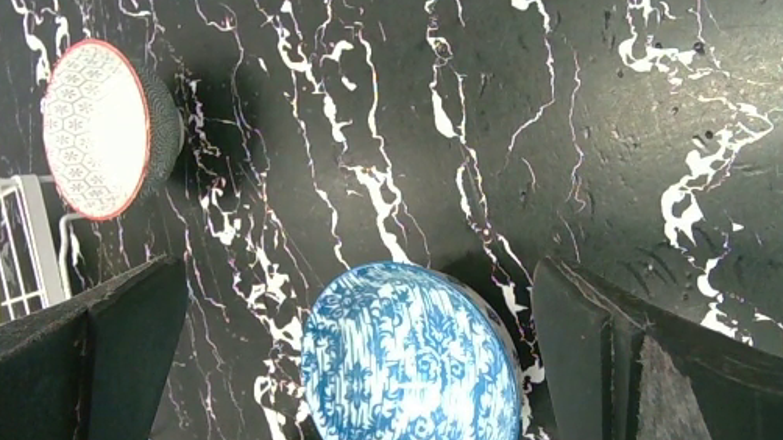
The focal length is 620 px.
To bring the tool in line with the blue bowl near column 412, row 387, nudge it right.
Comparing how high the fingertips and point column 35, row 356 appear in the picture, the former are higher.
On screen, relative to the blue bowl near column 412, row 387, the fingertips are higher.
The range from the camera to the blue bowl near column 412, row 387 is 0.333 m.
